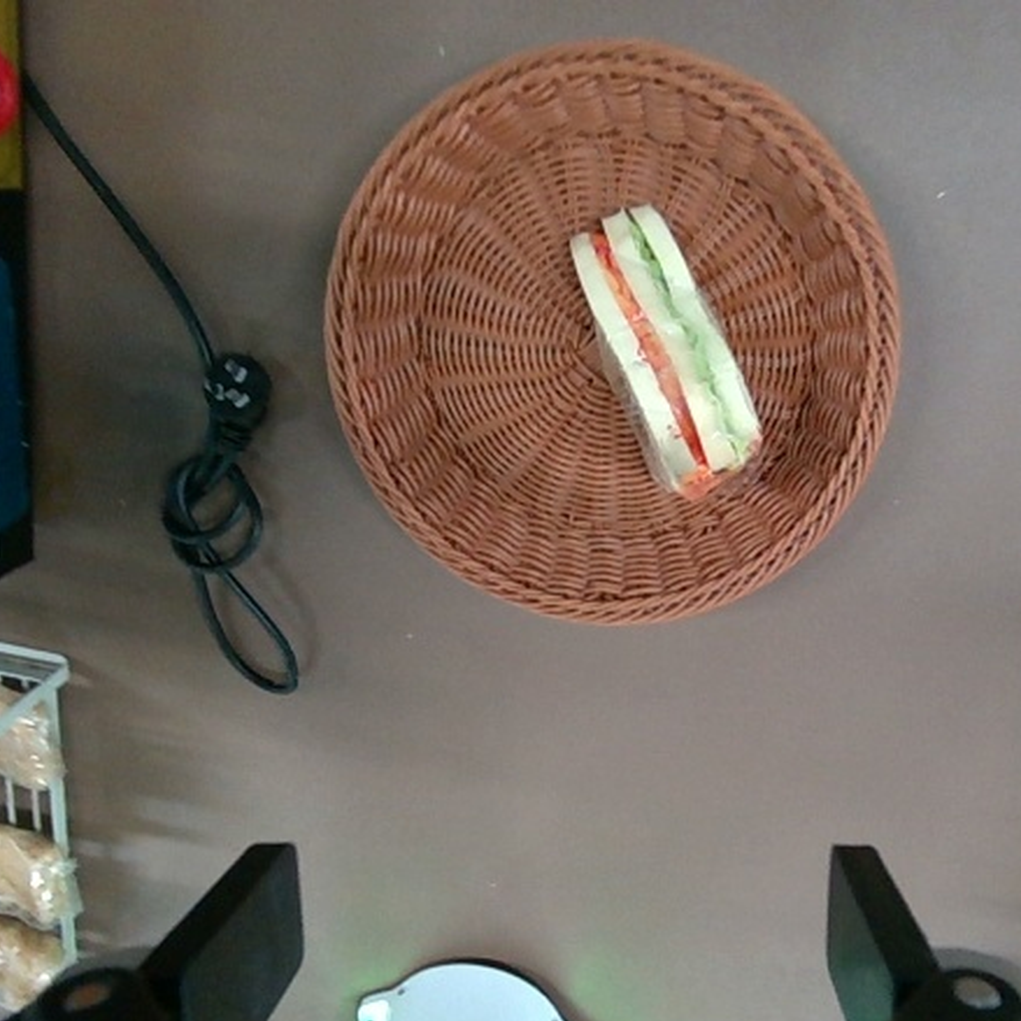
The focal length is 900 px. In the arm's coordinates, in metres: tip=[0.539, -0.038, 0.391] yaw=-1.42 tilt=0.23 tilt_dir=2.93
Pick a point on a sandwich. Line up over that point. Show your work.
Sandwich: pixel (666, 354)
Going straight down, the gripper lands at: (656, 463)
Offset right in the image ≈ 0.003 m
Offset up in the image ≈ 0.047 m
Image right, in the arm's axes = (cos(yaw), sin(yaw)) = (cos(-1.42), sin(-1.42)) = (0.150, -0.989)
Image up, in the arm's axes = (-sin(yaw), cos(yaw)) = (0.989, 0.150)
Move = offset right · image right + offset up · image up = 0.003 · (0.150, -0.989) + 0.047 · (0.989, 0.150) = (0.047, 0.004) m
Goal = tip + move = (0.539, -0.038) + (0.047, 0.004) = (0.586, -0.034) m
Length of the move = √(0.047² + 0.004²) = 0.047 m
Lined up before moving (within 0.02 m)? 0.047 ≥ 0.02, so no
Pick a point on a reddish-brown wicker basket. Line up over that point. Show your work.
Reddish-brown wicker basket: pixel (484, 424)
Going straight down, the gripper lands at: (656, 463)
Offset right in the image ≈ -0.104 m
Offset up in the image ≈ -0.004 m
Image right, in the arm's axes = (cos(yaw), sin(yaw)) = (cos(-1.42), sin(-1.42)) = (0.150, -0.989)
Image up, in the arm's axes = (-sin(yaw), cos(yaw)) = (0.989, 0.150)
Move = offset right · image right + offset up · image up = -0.104 · (0.150, -0.989) + (-0.004) · (0.989, 0.150) = (-0.020, 0.102) m
Goal = tip + move = (0.539, -0.038) + (-0.020, 0.102) = (0.519, 0.064) m
Length of the move = √((-0.020)² + 0.102²) = 0.104 m
Lined up before moving (within 0.02 m)? 0.104 ≥ 0.02, so no
